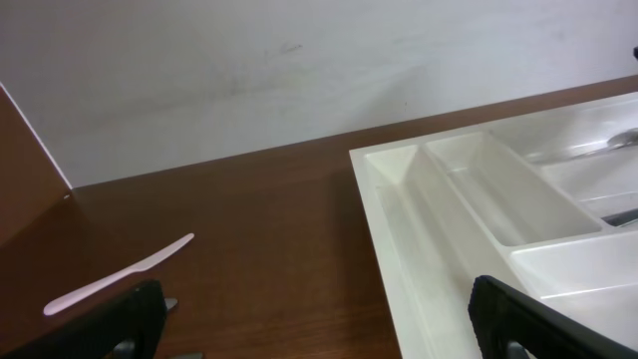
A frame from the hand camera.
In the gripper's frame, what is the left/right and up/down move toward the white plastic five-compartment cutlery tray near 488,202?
In the gripper's own frame, pointing the fingers straight at the white plastic five-compartment cutlery tray near 488,202 calls for a shift of 19.1cm to the right and 11.1cm down.
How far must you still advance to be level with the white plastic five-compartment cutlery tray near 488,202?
Roughly 24.6cm ahead of the tips.
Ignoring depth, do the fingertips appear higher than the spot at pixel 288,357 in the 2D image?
Yes.
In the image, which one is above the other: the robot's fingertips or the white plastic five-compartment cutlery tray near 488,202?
The white plastic five-compartment cutlery tray near 488,202 appears above the robot's fingertips in the image.
